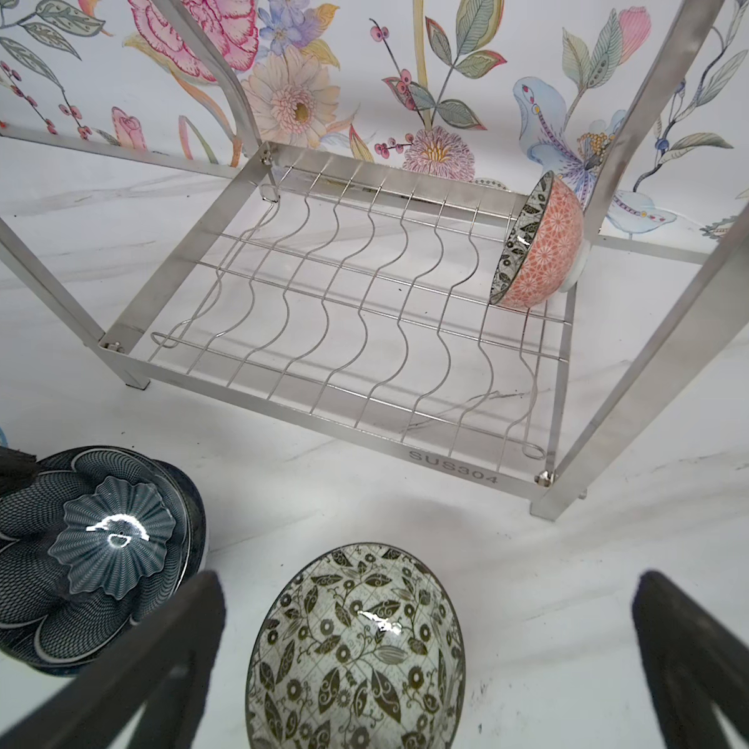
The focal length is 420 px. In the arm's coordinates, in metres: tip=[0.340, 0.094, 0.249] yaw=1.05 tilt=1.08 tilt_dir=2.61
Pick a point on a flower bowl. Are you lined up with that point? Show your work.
Flower bowl: at (542, 248)
Spot straight below the gripper: (417, 639)
Offset right in the image ≈ 0.096 m
Offset up in the image ≈ 0.235 m
Image right, in the arm's axes = (cos(yaw), sin(yaw)) = (cos(1.05), sin(1.05)) = (0.498, 0.867)
Image up, in the arm's axes = (-sin(yaw), cos(yaw)) = (-0.867, 0.498)
Move = offset right × image right + offset up × image up = 0.096 × (0.498, 0.867) + 0.235 × (-0.867, 0.498) = (-0.156, 0.200) m
Target = tip + move = (0.340, 0.094) + (-0.156, 0.200) = (0.184, 0.294) m
Distance to move = √((-0.156)² + 0.200²) = 0.254 m
Lined up (within 0.02 m)? 0.254 ≥ 0.02, so no
